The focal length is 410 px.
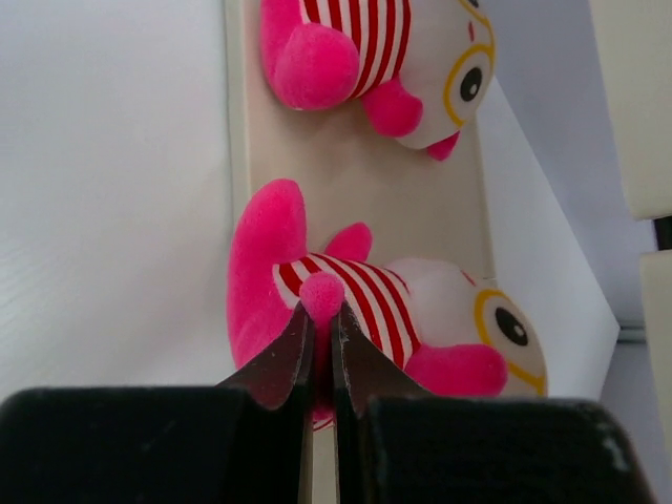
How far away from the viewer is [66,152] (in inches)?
8.24

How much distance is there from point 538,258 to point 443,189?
200 mm

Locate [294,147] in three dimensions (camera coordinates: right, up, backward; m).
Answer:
(-0.027, 0.069, -0.264)

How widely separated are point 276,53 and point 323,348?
18.9cm

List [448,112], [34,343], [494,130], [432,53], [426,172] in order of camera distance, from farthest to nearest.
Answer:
[494,130] → [426,172] → [448,112] → [432,53] → [34,343]

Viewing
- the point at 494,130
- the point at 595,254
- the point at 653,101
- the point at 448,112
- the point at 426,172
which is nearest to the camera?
the point at 653,101

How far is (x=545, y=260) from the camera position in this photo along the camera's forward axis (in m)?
0.48

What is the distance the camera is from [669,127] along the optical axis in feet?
0.26

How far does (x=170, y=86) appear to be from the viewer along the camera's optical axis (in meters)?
0.25

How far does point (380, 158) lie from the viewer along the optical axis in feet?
1.02

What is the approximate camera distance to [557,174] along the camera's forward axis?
524mm

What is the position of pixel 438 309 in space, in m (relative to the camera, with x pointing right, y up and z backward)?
(0.054, -0.028, -0.215)

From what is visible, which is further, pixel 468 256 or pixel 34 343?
pixel 468 256

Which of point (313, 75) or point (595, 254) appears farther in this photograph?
point (595, 254)

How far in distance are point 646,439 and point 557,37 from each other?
472mm

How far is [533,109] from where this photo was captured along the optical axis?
0.49 metres

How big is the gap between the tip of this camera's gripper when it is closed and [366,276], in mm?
65

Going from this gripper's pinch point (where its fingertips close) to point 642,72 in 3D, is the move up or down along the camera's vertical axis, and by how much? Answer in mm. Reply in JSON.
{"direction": "up", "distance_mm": 58}

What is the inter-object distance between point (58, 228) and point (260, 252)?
0.342 ft

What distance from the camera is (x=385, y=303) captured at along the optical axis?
0.669 feet

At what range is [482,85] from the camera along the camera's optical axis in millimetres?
284

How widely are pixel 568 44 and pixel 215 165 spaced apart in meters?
0.41

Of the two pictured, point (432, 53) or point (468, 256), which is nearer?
point (432, 53)

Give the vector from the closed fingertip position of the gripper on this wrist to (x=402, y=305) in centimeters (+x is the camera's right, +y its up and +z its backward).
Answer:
(3.8, -0.5, -6.2)

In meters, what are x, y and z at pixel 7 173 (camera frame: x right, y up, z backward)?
(-0.156, 0.039, -0.194)

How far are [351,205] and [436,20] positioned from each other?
0.415 ft

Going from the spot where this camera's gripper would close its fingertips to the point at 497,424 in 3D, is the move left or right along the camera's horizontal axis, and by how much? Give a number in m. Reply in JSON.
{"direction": "right", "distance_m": 0.017}
